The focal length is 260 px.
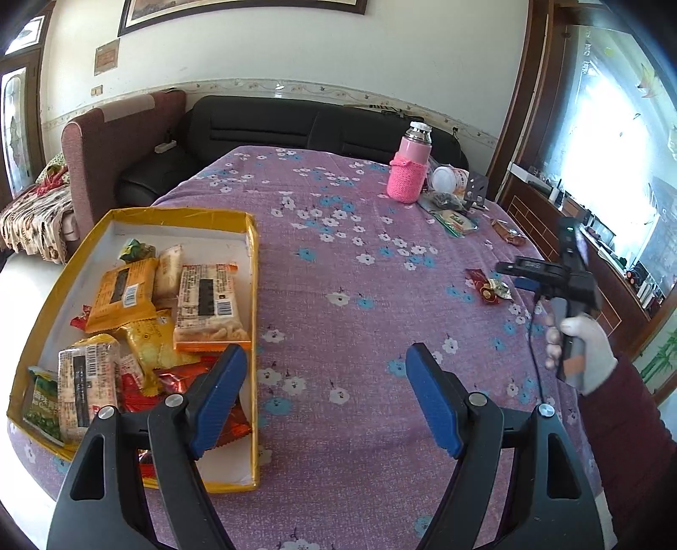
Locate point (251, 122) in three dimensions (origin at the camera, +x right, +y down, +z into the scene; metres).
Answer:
(-0.441, -0.923, 1.308)

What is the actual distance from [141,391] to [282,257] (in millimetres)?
236

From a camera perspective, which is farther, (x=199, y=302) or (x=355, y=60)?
(x=355, y=60)

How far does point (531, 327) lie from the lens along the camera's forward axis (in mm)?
313

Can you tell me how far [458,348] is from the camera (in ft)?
0.888

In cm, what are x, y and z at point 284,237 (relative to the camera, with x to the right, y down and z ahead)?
(-5.9, -5.8, 36.8)

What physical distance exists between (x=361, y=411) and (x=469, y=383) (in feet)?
0.419

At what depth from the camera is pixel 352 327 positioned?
0.272 meters

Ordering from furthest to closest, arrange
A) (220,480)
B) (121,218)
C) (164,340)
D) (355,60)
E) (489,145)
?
(489,145) → (355,60) → (121,218) → (164,340) → (220,480)

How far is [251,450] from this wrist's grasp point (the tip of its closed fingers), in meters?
0.087

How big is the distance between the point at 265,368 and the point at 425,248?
0.321m

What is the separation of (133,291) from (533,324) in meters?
0.534

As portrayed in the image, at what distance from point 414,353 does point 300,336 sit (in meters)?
0.161

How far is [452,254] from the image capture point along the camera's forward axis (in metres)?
0.418

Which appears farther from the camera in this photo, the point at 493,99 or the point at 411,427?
the point at 493,99

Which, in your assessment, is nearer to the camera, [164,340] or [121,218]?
[164,340]

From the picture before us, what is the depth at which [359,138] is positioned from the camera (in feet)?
4.522

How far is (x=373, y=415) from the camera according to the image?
0.200 meters

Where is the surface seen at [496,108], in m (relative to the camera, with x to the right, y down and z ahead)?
(1.252, -1.243, 1.307)

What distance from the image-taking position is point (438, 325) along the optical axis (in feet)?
0.965

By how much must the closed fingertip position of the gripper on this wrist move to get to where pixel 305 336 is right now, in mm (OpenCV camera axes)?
(-20, 23, 123)

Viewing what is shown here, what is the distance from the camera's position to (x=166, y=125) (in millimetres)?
1195

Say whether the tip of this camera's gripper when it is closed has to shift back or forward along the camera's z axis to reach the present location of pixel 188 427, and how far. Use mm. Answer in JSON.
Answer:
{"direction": "back", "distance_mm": 70}

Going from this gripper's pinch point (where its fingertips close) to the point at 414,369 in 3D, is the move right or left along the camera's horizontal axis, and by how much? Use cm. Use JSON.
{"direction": "right", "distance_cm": 3.9}

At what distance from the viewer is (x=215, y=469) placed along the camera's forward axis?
136mm

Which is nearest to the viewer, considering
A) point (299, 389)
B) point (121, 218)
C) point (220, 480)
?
point (220, 480)

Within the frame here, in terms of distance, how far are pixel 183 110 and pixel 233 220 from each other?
5.566 feet
